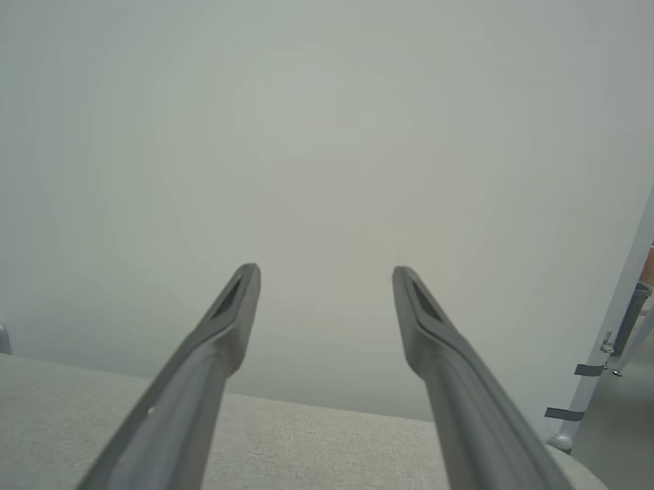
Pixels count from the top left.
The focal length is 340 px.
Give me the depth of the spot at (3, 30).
530 millimeters
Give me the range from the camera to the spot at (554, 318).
539 millimeters
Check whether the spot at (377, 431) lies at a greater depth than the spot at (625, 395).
No
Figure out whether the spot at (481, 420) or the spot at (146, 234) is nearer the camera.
The spot at (481, 420)
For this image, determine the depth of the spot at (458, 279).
541 millimeters
